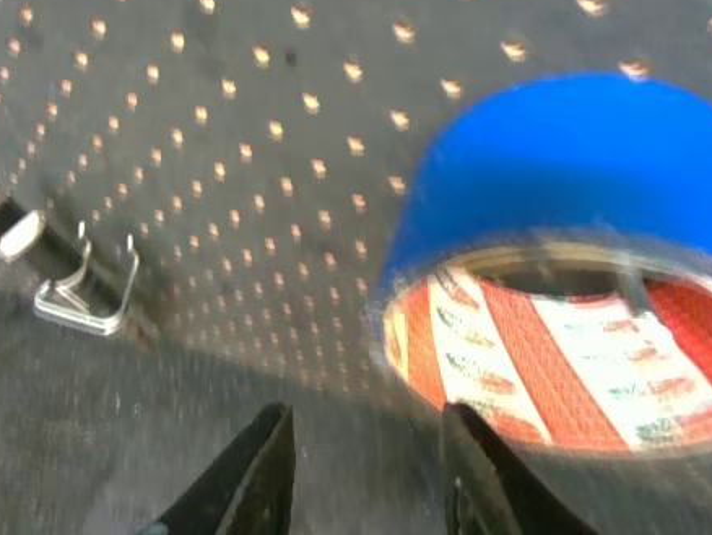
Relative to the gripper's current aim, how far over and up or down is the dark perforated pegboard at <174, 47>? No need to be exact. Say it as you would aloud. left by fifty-seven millimetres, up by fifty-two millimetres
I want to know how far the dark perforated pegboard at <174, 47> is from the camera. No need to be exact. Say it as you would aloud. one hundred fifty-three millimetres
